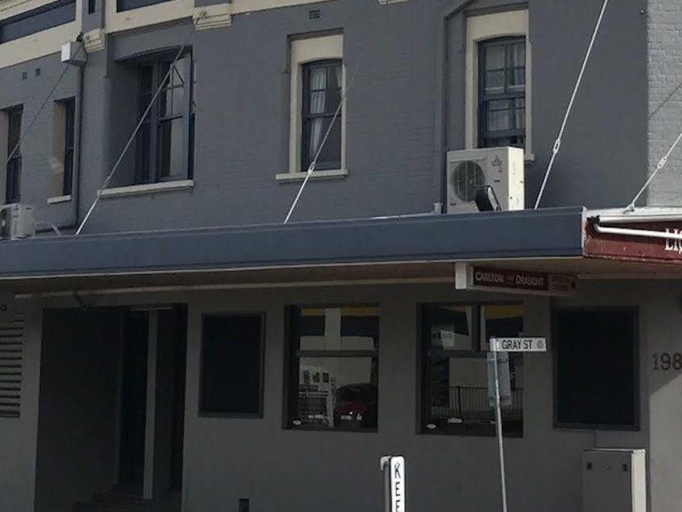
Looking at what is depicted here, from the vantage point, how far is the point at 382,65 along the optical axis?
68.8ft

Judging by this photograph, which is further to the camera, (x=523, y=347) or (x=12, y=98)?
(x=12, y=98)

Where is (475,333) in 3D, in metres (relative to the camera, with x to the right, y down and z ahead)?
(1.66, 0.94, 19.85)

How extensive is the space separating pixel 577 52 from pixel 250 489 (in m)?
7.28

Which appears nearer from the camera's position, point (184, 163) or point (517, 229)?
point (517, 229)

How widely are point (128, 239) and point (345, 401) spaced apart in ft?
11.7

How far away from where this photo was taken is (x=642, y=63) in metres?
18.6

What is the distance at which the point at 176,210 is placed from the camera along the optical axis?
23447 mm

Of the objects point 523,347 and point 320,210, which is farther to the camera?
point 320,210

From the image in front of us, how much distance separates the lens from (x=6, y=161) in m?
27.4

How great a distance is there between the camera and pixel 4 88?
90.2ft

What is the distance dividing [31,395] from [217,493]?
15.0ft

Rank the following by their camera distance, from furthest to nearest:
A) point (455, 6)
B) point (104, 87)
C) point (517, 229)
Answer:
point (104, 87)
point (455, 6)
point (517, 229)

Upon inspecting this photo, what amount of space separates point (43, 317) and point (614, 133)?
406 inches

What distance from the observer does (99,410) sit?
2593cm

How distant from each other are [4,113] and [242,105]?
21.7ft

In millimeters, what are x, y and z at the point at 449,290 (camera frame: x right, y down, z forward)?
(1339, 425, 19972)

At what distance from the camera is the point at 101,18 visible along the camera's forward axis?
2478 centimetres

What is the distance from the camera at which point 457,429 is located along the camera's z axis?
19865mm

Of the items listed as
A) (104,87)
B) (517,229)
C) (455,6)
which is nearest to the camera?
(517,229)

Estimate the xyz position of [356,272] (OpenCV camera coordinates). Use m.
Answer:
(0.18, 0.20, 19.39)

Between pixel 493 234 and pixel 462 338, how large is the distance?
148 inches

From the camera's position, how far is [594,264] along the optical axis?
17.3 m
